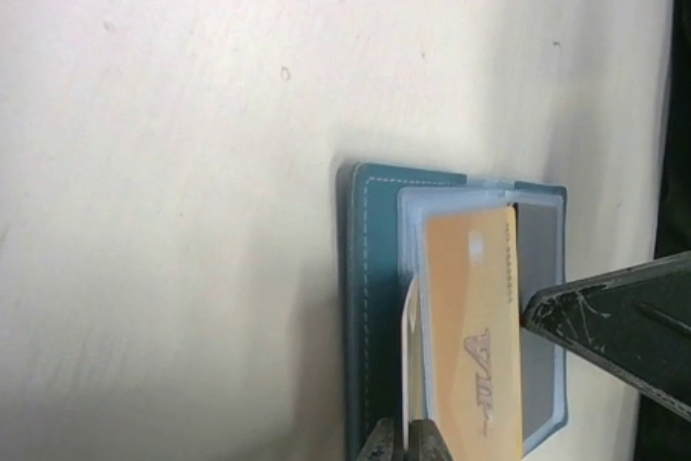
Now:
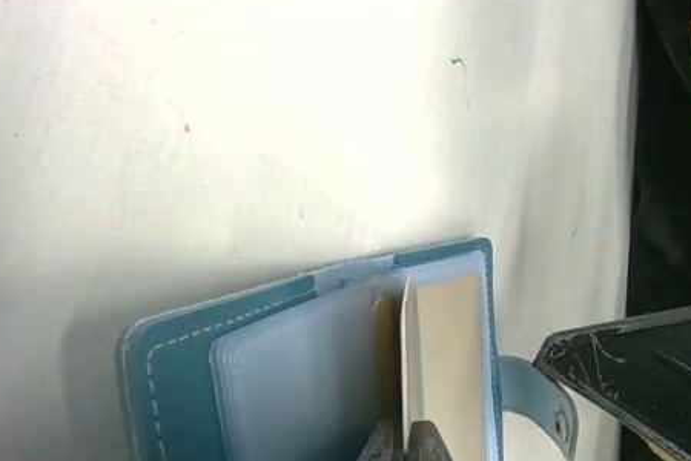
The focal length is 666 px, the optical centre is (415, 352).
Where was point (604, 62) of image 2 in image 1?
[647, 67]
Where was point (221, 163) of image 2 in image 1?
[436, 83]
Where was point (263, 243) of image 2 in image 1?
[451, 144]
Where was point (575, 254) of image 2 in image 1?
[619, 222]
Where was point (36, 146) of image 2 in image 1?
[364, 48]
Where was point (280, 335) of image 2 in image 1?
[468, 202]
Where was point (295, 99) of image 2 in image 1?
[472, 50]
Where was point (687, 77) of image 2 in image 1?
out of view
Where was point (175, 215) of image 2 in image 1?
[415, 111]
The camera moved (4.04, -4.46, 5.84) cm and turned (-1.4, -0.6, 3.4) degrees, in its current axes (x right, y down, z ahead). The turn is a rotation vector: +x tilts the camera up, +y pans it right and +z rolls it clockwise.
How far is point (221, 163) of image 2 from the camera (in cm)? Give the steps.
In image 1: (436, 83)
Lens distortion: small
Without the rotation = (436, 83) rotated by (1.4, 0.6, -3.4) degrees = (427, 63)
Shift in x = 427 - 221 = 206 px
Pixels from centre = 427 - 415 = 12 px
Depth = (focal length * move right - pixels from centre * move ahead) / shift = (666 * 4.04 - 12 * 5.84) / 206 = (2690.64 - 70.08) / 206 = 2620.56 / 206 = 12.7 cm
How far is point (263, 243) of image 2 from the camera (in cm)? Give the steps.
In image 1: (451, 144)
Lens distortion: small
Without the rotation = (451, 144) rotated by (1.4, 0.6, -3.4) degrees = (445, 124)
Shift in x = 445 - 263 = 182 px
Pixels from centre = 445 - 415 = 30 px
Depth = (focal length * move right - pixels from centre * move ahead) / shift = (666 * 4.04 - 30 * 5.84) / 182 = (2690.64 - 175.2) / 182 = 2515.44 / 182 = 13.8 cm
